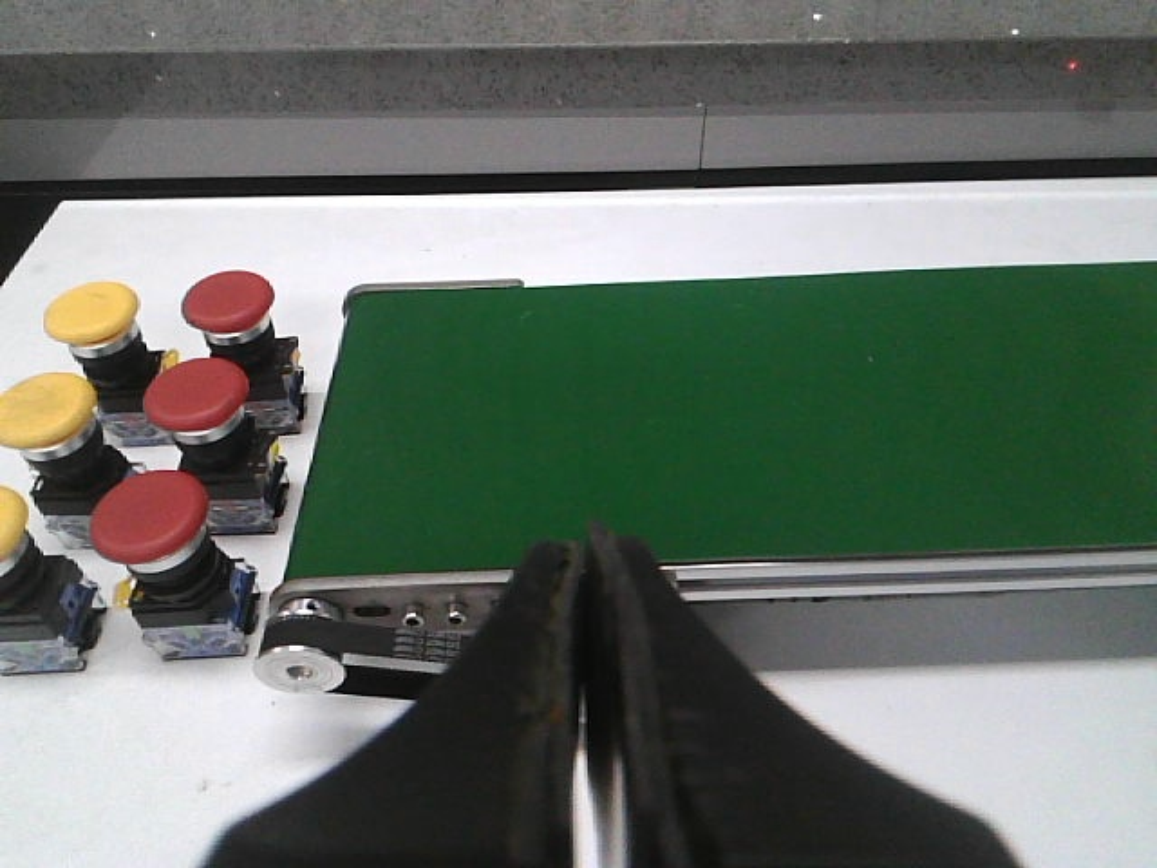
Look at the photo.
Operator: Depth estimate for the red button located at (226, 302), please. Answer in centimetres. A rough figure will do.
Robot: The distance from the camera to the red button located at (226, 302) is 38 centimetres.
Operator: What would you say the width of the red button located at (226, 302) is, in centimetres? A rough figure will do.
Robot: From the image, the width of the red button located at (226, 302) is estimated at 4 centimetres.
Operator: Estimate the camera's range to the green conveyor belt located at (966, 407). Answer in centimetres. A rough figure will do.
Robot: Looking through the camera, the green conveyor belt located at (966, 407) is about 34 centimetres away.
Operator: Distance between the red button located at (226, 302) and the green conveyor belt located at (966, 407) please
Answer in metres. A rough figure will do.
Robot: The straight-line distance between the red button located at (226, 302) and the green conveyor belt located at (966, 407) is 0.31 metres.
